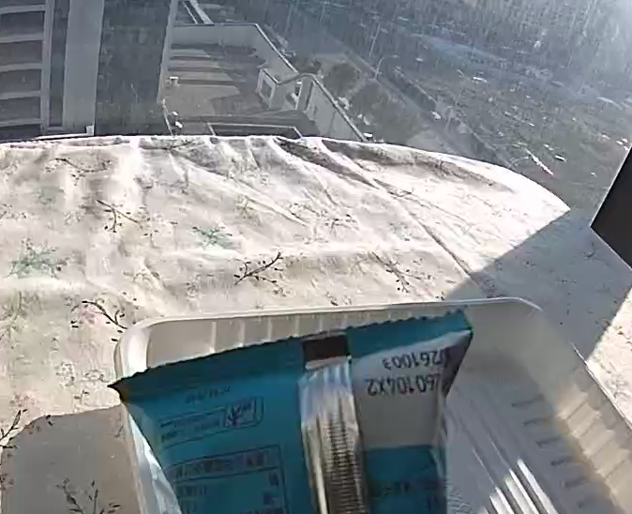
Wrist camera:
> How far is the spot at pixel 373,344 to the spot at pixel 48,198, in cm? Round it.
37 cm
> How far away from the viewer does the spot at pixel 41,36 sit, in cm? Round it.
48 cm
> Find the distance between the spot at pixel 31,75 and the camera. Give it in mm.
499 mm
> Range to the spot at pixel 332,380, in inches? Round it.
4 in
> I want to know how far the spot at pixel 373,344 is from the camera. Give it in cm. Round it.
11 cm
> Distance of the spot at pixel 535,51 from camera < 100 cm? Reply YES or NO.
YES
